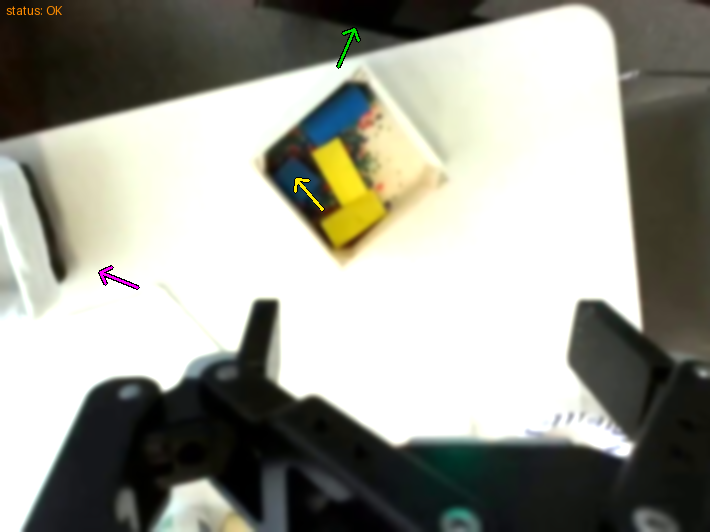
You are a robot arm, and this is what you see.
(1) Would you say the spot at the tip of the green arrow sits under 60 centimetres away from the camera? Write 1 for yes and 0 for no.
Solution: 0
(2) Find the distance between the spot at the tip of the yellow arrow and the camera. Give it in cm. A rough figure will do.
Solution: 50 centimetres
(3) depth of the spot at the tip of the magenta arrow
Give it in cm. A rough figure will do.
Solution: 53 centimetres
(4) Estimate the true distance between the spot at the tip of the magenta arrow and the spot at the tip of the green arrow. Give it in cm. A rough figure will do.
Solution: 88 centimetres
